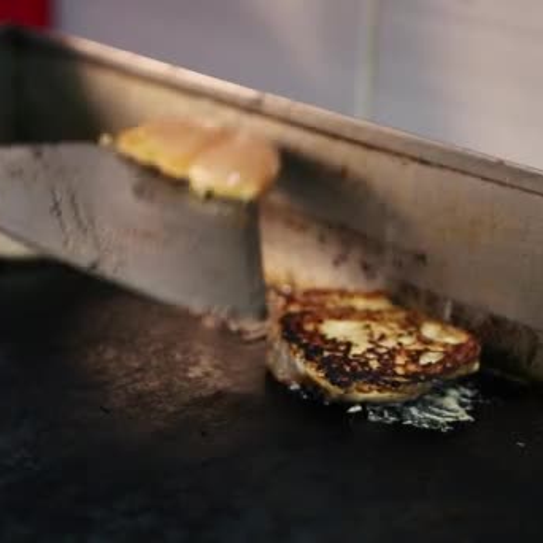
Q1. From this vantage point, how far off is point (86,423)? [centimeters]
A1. Depth: 68 centimeters.

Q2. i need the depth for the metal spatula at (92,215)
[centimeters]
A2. Estimated at 75 centimeters.

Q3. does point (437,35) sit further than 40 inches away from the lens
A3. no

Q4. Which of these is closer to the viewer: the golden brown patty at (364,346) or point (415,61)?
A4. The closer one is the golden brown patty at (364,346).

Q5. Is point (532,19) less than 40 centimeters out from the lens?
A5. no

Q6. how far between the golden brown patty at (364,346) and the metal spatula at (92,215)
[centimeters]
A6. ~12 centimeters

